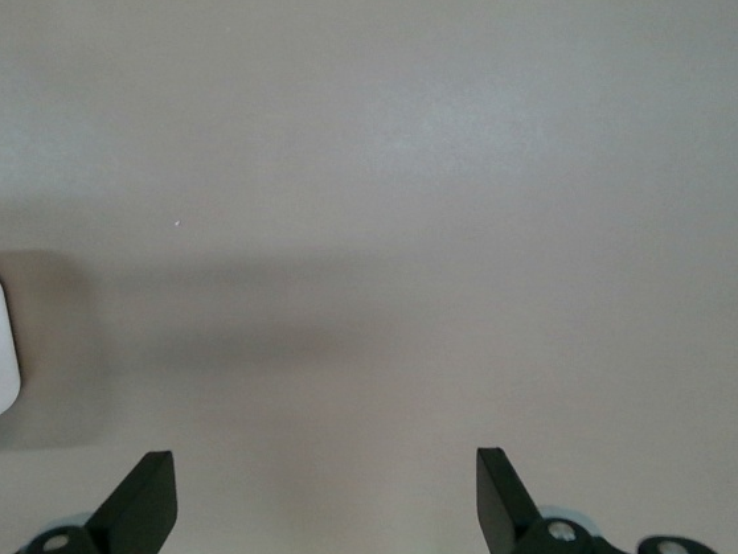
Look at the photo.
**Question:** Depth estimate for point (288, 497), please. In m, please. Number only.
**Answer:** 0.666

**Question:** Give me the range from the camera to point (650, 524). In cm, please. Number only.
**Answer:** 66.2

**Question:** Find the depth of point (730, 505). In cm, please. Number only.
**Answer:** 65.5

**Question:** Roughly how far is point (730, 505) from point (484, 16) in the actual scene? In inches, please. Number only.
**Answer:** 26.4

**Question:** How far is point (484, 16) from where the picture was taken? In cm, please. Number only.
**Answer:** 54.9

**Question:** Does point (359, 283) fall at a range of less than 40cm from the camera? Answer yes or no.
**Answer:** no

